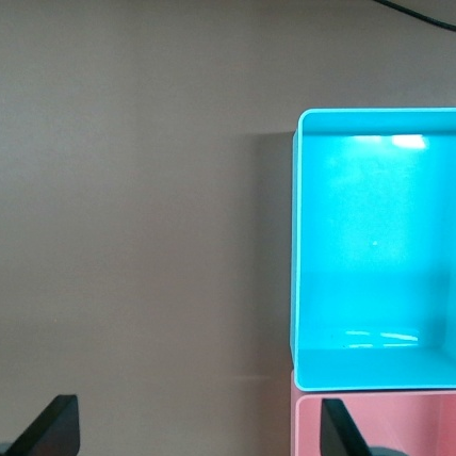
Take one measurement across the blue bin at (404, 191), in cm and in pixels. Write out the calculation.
Real span ≈ 32.3 cm
Opposite edges: (404, 388), (408, 109)
Span in pixels = √((408 - 404)² + (388 - 109)²) = 279 px
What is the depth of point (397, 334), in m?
0.581
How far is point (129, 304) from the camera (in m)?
0.570
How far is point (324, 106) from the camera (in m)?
0.528
